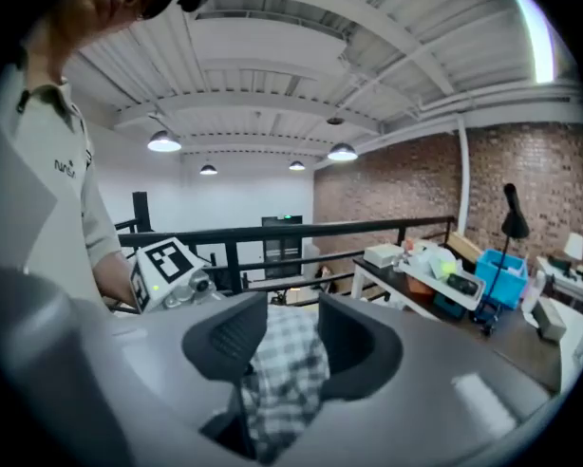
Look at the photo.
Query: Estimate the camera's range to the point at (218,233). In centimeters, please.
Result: Its depth is about 69.1 cm.
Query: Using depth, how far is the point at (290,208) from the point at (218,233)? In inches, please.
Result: Somewhere around 227.7 in.
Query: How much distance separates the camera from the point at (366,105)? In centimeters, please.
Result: 201.4 cm from the camera.
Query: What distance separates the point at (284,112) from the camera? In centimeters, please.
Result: I'd say 208.5 cm.
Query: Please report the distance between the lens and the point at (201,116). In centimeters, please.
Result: About 224.3 cm.
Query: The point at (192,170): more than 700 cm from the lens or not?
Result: No.
